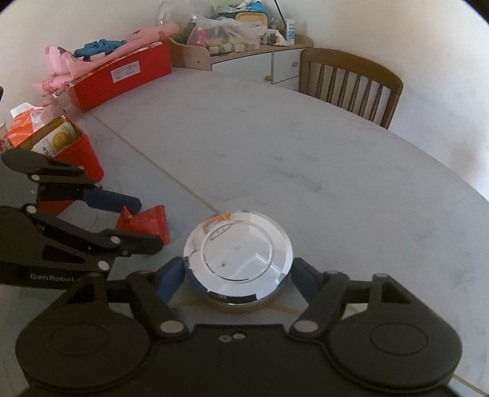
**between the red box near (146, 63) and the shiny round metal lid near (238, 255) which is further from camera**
Of the red box near (146, 63) and the shiny round metal lid near (238, 255), the more remote from the camera is the red box.

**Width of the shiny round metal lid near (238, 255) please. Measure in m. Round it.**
The shiny round metal lid near (238, 255) is approximately 0.07 meters in width.

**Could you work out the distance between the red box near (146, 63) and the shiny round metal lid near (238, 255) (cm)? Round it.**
The estimated distance from the shiny round metal lid near (238, 255) to the red box near (146, 63) is 59 centimeters.

